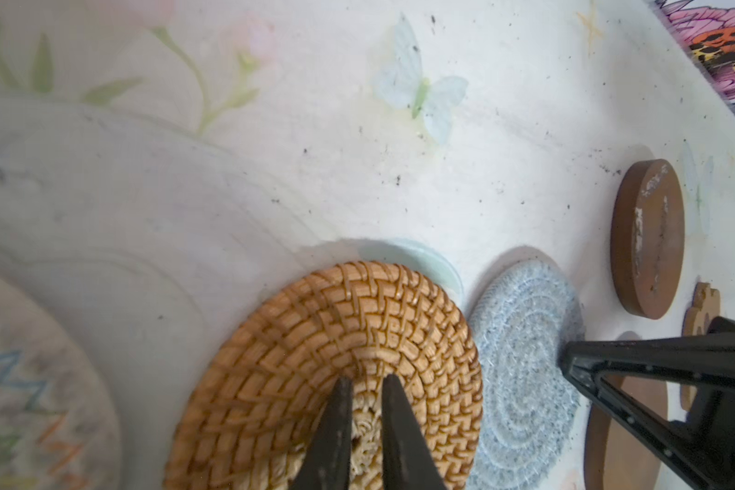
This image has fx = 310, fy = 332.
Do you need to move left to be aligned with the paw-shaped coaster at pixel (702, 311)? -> no
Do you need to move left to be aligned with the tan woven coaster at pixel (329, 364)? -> yes
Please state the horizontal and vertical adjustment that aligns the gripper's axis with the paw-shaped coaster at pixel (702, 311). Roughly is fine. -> The gripper should go 33 centimetres to the right and 13 centimetres down.
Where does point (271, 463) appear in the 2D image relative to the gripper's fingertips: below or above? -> In the 2D image, point (271, 463) is below the gripper's fingertips.
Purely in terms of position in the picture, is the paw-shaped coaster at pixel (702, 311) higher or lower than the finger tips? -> In the picture, the paw-shaped coaster at pixel (702, 311) appears higher than the finger tips.
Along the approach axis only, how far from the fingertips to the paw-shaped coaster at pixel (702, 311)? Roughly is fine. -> About 17 centimetres along the axis.
